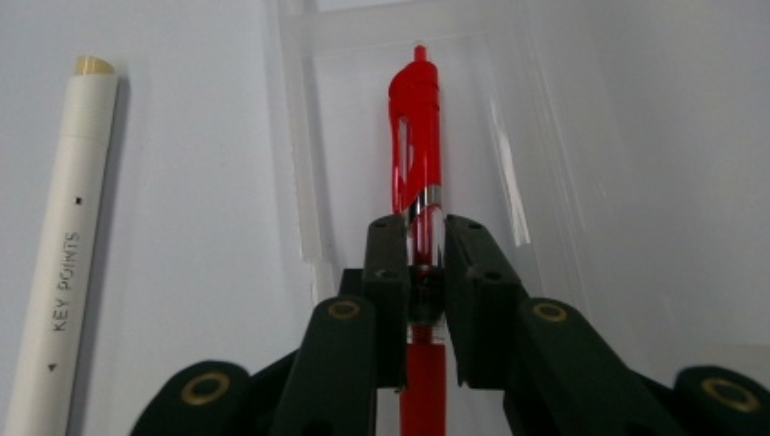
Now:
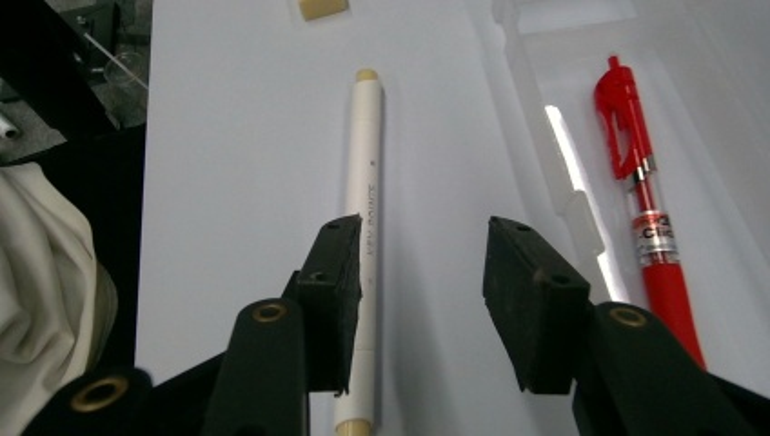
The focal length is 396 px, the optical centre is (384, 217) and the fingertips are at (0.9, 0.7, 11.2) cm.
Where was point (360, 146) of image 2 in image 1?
[64, 176]
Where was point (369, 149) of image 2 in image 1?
[76, 182]
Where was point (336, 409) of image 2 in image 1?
out of view
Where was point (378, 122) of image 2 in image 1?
[100, 137]
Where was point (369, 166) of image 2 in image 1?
[73, 205]
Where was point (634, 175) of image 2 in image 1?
[411, 210]
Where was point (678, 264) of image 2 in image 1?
[440, 344]
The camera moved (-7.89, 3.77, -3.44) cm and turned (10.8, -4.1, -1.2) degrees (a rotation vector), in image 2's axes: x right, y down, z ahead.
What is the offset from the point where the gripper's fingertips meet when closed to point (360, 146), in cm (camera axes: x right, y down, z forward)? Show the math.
In image 1: (64, 176)
Lens distortion: small
With the camera's turn undone = (64, 176) rotated by (-10.8, 4.1, 1.2) degrees = (109, 245)
Parallax in x = 109 - 360 = -251 px
Pixels from centre = 109 - 384 = -275 px
Depth = (focal length * move right - pixels from centre * move ahead) / parallax = (396 * (-7.89) - (-275) * (-3.44)) / (-251) = (-3124.44 - 946) / (-251) = -4070.44 / (-251) = 16.2 cm
Right of the camera = (x - centre x) * depth / focal length = (360 - 384) * 16.2 / 396 = -1.0 cm
Down from the camera = (y - centre y) * depth / focal length = (146 - 217) * 16.2 / 396 = -2.9 cm
From the fingertips = (right, down, depth) - fingertips = (-1.0, -2.9, 16.2) - (0.9, 0.7, 11.2) = (-1.9, -3.6, 5.0) cm
Between the fingers? no
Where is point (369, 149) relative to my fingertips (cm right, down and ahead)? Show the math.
In image 1: (76, 182)
Lens distortion: small
With the camera's turn undone = (76, 182) rotated by (-10.8, 4.1, 1.2) degrees = (119, 251)
Parallax in x = 119 - 369 = -250 px
Pixels from centre = 119 - 384 = -265 px
Depth = (focal length * move right - pixels from centre * move ahead) / parallax = (396 * (-7.89) - (-265) * (-3.44)) / (-250) = (-3124.44 - 911.6) / (-250) = -4036.04 / (-250) = 16.1 cm
Right of the camera = (x - centre x) * depth / focal length = (369 - 384) * 16.1 / 396 = -0.6 cm
Down from the camera = (y - centre y) * depth / focal length = (149 - 217) * 16.1 / 396 = -2.8 cm
From the fingertips = (right, down, depth) - fingertips = (-0.6, -2.8, 16.1) - (0.9, 0.7, 11.2) = (-1.5, -3.5, 4.9) cm
Between the fingers? no
